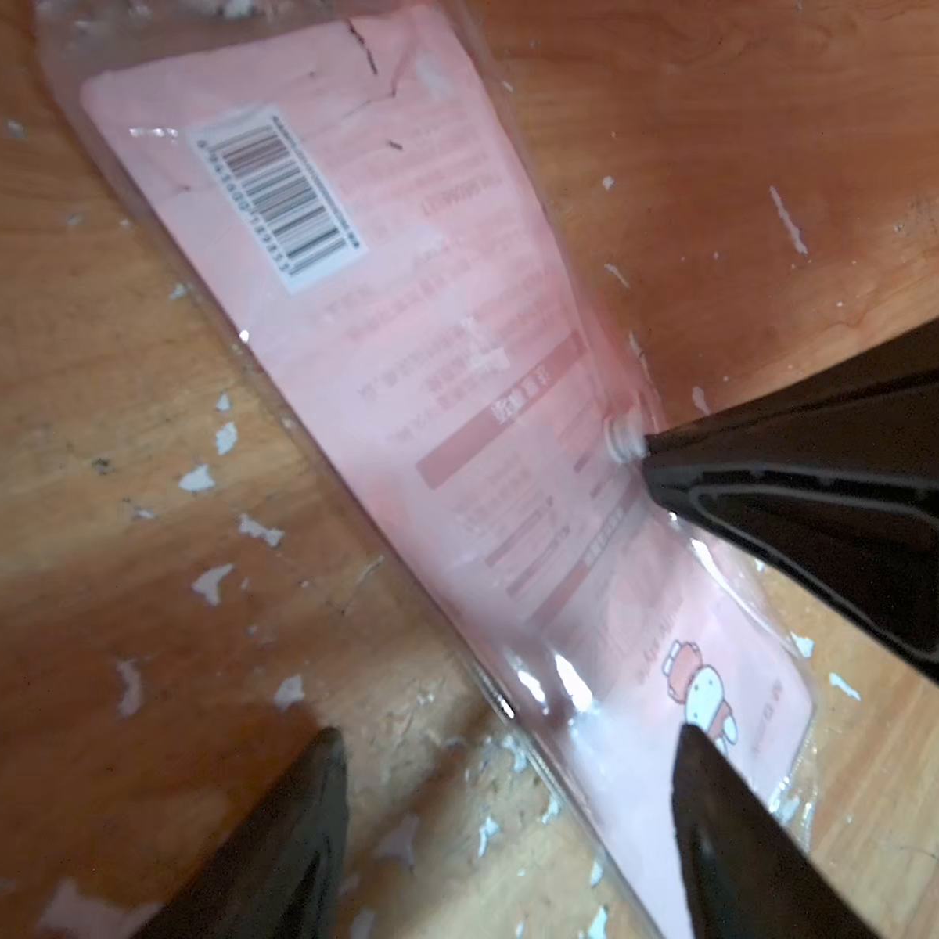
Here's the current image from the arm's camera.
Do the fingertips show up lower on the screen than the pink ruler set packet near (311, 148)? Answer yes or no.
Yes

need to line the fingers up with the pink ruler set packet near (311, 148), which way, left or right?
Left

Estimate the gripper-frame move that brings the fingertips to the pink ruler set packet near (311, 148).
Left by 0.039 meters / up by 0.092 meters / forward by 0.062 meters

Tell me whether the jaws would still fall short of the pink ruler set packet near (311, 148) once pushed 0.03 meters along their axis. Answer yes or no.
Yes

